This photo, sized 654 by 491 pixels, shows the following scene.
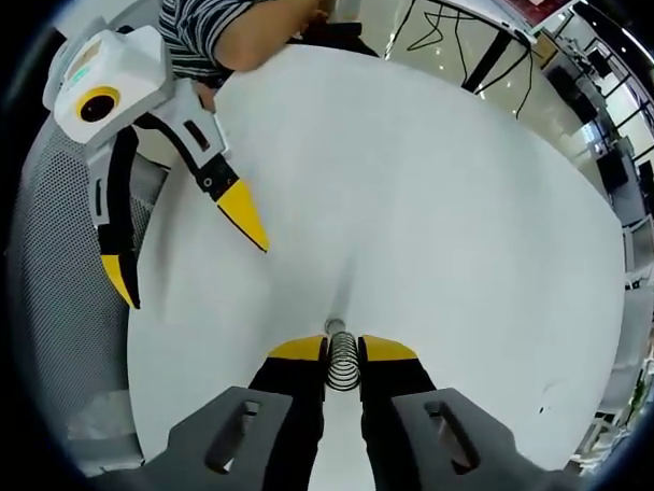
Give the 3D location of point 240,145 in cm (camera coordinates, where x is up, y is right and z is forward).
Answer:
(10.5, -9.3, 21.4)

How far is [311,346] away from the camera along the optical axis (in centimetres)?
9.7

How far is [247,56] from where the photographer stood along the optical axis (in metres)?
0.221

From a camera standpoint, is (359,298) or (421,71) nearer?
(359,298)

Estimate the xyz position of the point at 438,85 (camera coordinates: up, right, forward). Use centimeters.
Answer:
(23.9, 16.6, 25.0)

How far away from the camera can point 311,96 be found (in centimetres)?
23.1

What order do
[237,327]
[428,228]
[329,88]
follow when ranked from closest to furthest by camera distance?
[237,327], [428,228], [329,88]

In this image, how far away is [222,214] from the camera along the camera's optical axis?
0.650ft

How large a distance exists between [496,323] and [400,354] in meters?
0.187

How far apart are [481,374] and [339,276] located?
0.628 feet

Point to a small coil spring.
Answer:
(344, 368)

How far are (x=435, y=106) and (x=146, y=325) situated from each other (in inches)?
17.11

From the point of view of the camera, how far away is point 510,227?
208 millimetres

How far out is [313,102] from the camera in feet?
0.752

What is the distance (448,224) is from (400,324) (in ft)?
0.356

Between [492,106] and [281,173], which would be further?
[492,106]

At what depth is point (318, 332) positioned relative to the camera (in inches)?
7.11

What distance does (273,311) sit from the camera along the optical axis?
18.3 cm
